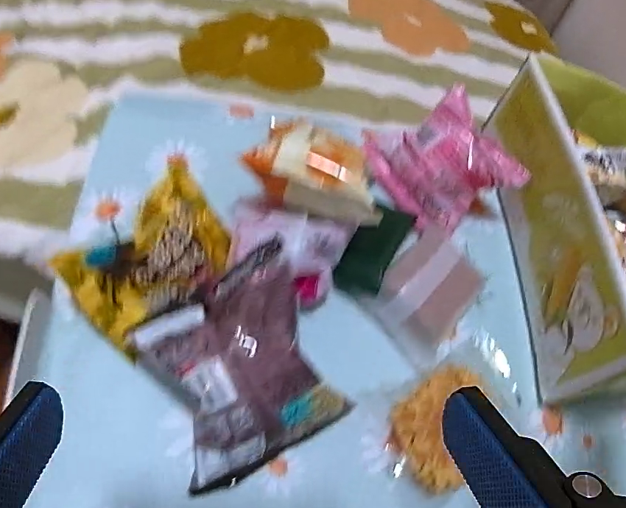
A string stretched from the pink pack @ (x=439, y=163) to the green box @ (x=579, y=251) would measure 5.6 in.
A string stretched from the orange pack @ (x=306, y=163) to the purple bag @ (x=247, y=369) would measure 5.9 in.
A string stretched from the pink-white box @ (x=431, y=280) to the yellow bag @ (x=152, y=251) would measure 8.0 in.
